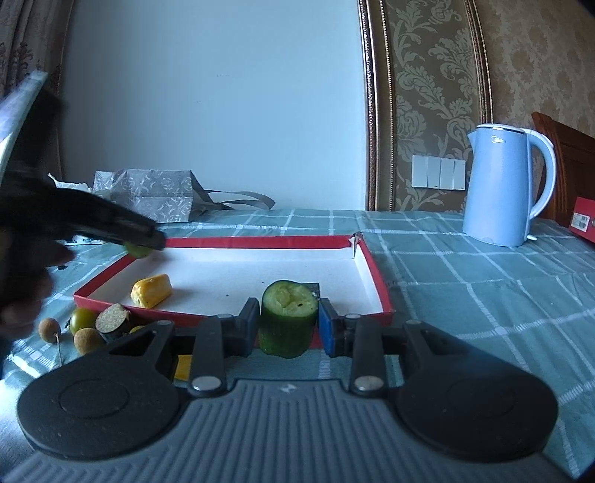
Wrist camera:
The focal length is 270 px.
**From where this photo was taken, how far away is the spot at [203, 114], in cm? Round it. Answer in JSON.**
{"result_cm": 80}

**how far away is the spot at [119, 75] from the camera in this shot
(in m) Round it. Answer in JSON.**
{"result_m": 0.79}

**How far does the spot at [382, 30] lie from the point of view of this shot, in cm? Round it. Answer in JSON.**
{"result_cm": 59}

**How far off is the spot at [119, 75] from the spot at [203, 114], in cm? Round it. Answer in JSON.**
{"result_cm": 44}

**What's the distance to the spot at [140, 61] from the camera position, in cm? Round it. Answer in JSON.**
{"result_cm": 77}

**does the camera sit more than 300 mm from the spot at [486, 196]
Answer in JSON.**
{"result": true}

